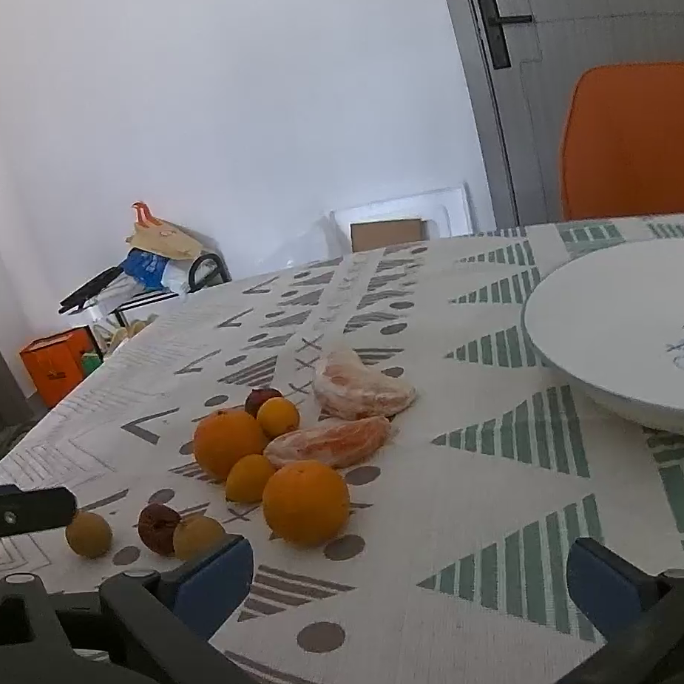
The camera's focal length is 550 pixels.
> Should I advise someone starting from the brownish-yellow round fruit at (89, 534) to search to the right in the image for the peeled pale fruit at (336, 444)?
yes
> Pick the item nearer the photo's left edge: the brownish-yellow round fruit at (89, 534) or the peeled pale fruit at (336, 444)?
the brownish-yellow round fruit
